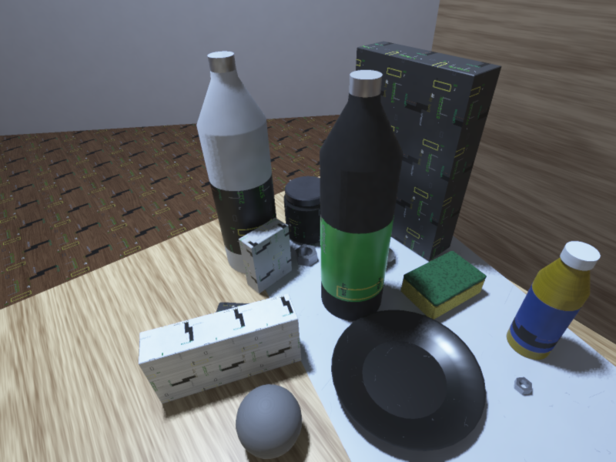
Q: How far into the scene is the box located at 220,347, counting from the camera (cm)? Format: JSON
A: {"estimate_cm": 38.9}
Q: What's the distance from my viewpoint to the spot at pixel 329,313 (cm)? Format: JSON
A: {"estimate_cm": 51.1}
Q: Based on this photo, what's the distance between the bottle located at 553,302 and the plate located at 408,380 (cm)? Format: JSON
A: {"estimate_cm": 17.9}
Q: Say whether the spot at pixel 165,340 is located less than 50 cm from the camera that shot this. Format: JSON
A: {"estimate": true}
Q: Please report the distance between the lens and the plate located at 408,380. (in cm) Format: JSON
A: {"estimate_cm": 42.6}
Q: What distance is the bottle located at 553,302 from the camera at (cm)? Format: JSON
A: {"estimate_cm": 38.8}
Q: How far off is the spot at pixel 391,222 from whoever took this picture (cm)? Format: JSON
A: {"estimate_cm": 41.8}
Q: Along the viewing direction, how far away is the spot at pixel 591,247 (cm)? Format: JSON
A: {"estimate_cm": 37.0}
